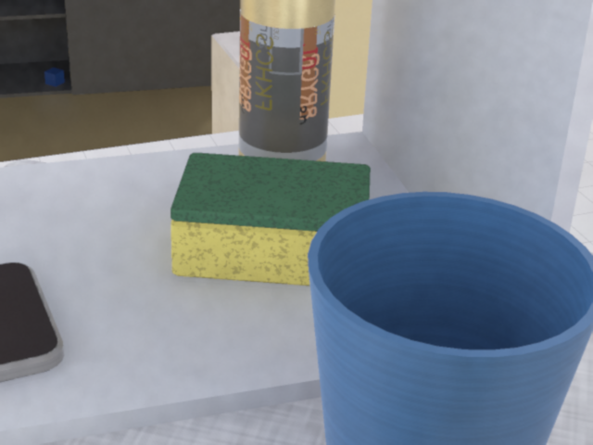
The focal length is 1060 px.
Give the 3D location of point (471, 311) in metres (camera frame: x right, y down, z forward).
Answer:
(0.061, 0.031, 0.367)

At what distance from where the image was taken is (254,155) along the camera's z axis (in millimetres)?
536

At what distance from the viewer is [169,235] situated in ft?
1.646

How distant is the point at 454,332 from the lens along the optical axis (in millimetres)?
373

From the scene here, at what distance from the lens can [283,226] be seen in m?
0.453

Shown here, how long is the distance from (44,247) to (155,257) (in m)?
0.052

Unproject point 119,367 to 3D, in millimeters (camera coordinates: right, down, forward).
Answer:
(-70, 57, 417)

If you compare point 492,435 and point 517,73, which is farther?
point 517,73

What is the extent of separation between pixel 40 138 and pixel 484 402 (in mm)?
2013

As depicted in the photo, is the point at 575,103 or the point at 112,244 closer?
the point at 575,103

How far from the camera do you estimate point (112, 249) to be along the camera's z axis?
0.489 m

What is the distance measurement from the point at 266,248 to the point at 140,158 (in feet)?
0.449

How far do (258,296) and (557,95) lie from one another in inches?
6.11

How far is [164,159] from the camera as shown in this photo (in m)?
0.567

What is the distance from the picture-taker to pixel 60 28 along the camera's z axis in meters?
2.499

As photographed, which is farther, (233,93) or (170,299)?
(233,93)

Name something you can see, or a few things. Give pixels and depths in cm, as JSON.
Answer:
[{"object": "sponge", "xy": [257, 214], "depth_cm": 45.3}]

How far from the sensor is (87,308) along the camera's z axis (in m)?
0.450
